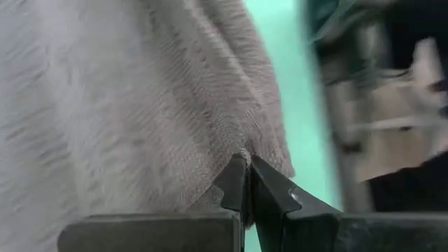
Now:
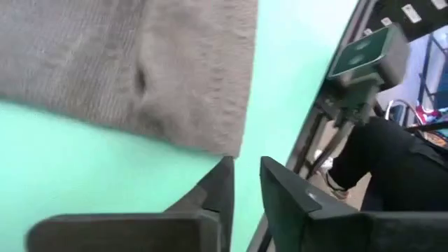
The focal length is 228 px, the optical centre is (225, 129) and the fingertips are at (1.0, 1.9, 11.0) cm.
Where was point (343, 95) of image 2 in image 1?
[337, 48]
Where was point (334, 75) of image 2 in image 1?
[319, 36]
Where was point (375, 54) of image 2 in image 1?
out of view
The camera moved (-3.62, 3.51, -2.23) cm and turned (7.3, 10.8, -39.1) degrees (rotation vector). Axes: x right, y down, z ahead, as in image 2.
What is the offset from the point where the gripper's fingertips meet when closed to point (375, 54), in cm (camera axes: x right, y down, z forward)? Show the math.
In image 1: out of view, so can't triangulate
Estimated depth: about 15.9 cm
Right of the camera: about 10.6 cm
Down from the camera: about -5.3 cm
From the fingertips = (right, down, depth) - fingertips = (10.6, -5.3, 15.9) - (1.0, 1.9, 11.0) = (9.6, -7.2, 4.9) cm
Between the fingers? no
